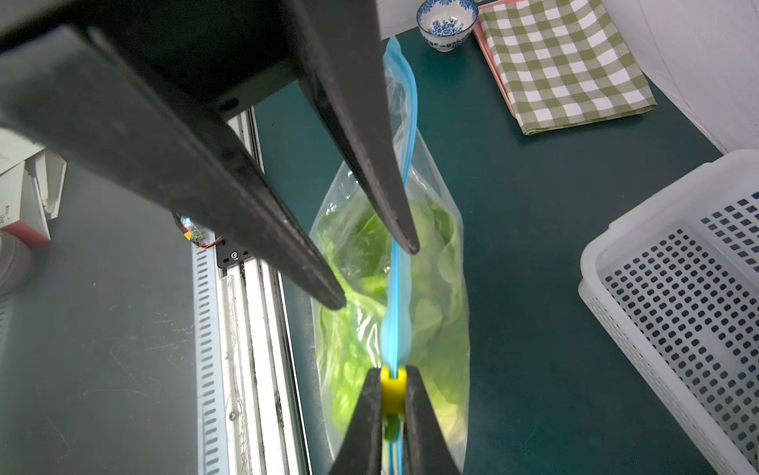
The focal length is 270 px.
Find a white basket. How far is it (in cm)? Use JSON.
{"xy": [670, 269], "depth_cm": 36.8}
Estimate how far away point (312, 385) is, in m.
0.377
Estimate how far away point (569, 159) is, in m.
0.453
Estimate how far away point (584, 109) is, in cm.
46.9
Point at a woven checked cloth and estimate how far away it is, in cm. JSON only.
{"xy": [573, 80], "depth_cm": 49.8}
